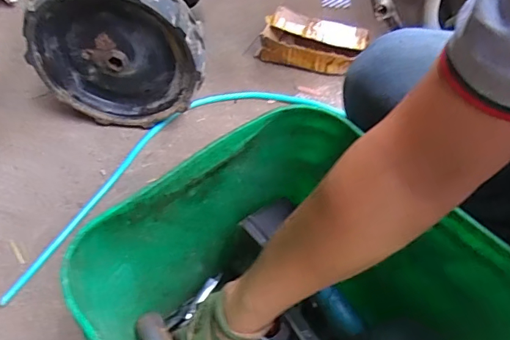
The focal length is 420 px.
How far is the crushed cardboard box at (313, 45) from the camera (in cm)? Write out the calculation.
Endpoints: (265, 17), (367, 45)
Real size ≈ 22.5 cm
Size in pixels = √((367 − 265)² + (45 − 17)²) = 106 px
Distance from the camera = focal length × real size ÷ size in pixels = 420 × 22.5 ÷ 106 = 89.2 cm
